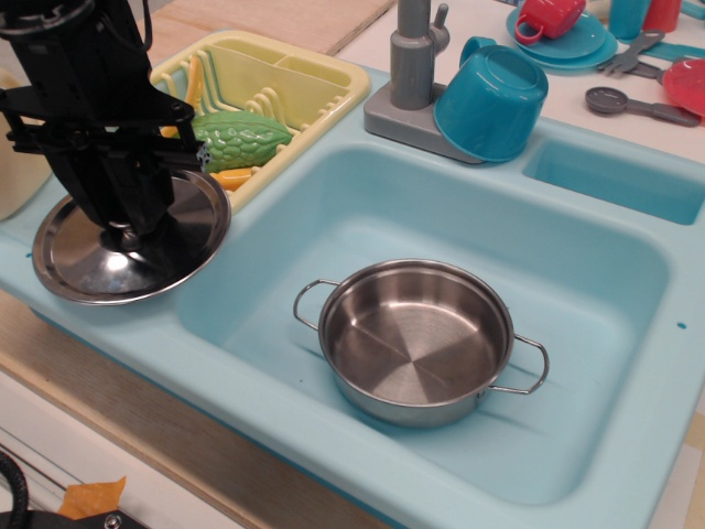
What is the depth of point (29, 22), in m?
0.25
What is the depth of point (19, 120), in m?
0.31
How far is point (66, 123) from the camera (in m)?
0.28
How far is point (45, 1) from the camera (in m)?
0.25
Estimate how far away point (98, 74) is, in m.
0.28
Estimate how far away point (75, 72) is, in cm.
26.5
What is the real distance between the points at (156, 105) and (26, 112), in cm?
6.0
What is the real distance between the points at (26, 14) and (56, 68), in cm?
2.2
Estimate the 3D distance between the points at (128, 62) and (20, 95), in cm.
5.5
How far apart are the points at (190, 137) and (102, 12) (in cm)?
5.9
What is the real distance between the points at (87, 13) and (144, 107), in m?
0.04
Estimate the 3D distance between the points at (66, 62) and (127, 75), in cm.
3.3
